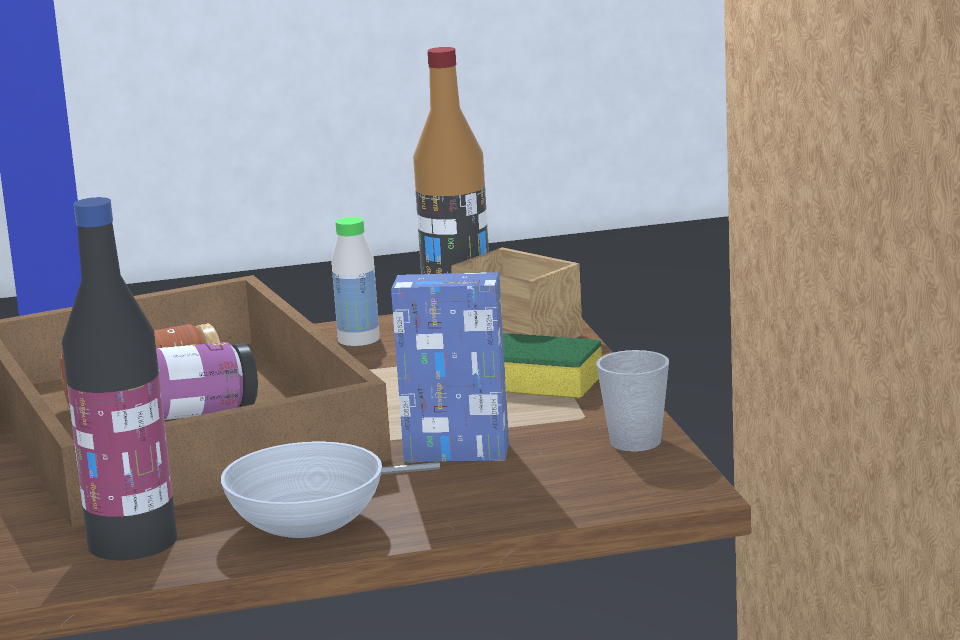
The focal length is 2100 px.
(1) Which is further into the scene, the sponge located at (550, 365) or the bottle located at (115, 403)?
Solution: the sponge
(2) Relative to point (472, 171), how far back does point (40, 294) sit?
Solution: 2.40 meters
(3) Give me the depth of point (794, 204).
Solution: 2.20 meters
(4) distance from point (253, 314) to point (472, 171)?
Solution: 0.28 meters
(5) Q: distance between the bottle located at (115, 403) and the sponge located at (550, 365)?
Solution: 0.50 meters
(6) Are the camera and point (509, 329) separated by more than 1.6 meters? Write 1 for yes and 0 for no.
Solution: 1
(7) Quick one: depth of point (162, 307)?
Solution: 2.23 meters
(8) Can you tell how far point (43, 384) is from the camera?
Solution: 2.19 meters
